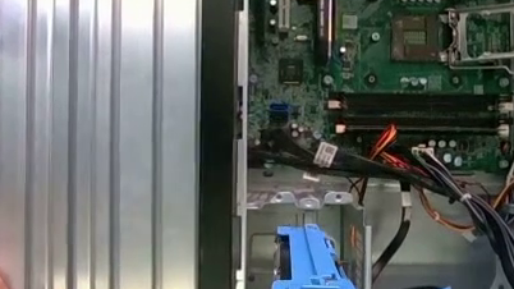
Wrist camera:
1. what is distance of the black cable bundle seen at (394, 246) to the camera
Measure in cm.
The distance between the lens and the black cable bundle seen at (394, 246) is 41.4 centimetres.
